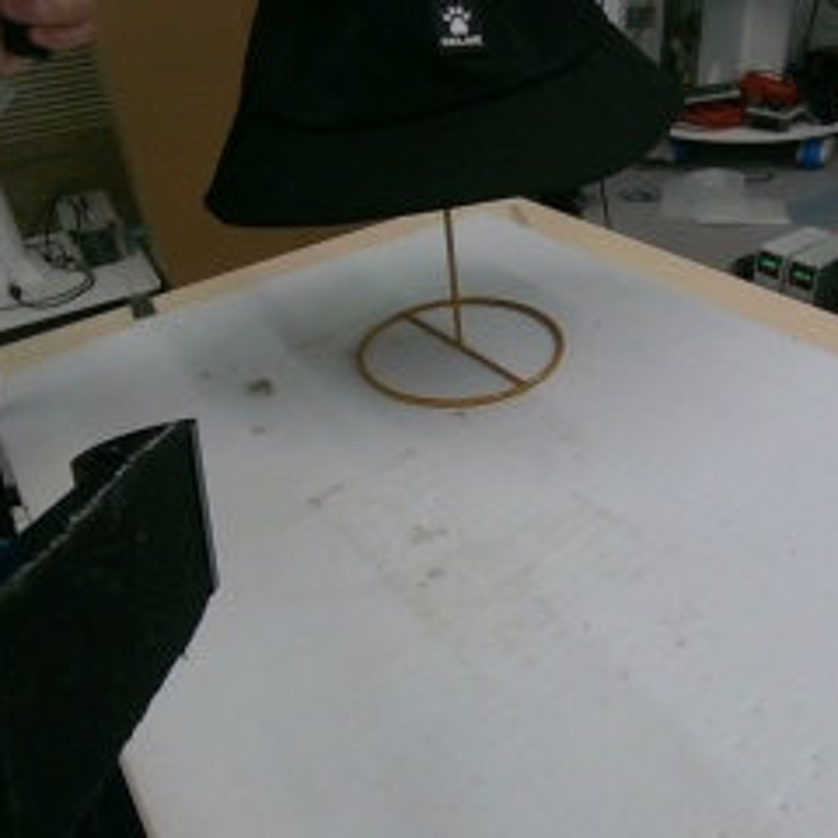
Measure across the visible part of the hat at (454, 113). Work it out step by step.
Actual size ≈ 26.1 cm
Edge pixels: (239, 113), (675, 113)
Size in pixels = 675 - 239 = 436 px
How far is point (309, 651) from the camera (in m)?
0.364
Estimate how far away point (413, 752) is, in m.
0.318
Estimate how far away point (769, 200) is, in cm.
262.7
